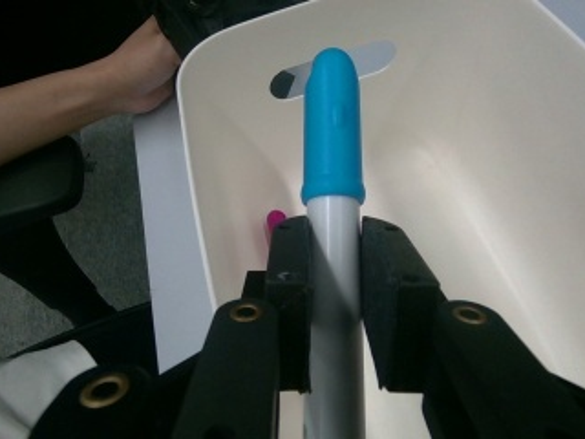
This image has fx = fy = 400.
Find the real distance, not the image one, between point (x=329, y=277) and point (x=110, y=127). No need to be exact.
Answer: 58 inches
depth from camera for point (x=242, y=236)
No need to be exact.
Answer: 9 inches
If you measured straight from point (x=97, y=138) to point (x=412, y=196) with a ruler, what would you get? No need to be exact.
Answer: 52 inches
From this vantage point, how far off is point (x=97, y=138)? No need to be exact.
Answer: 53 inches
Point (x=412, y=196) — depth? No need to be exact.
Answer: 12 inches
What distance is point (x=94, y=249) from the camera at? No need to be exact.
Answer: 45 inches
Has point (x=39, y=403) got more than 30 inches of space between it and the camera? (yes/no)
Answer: No
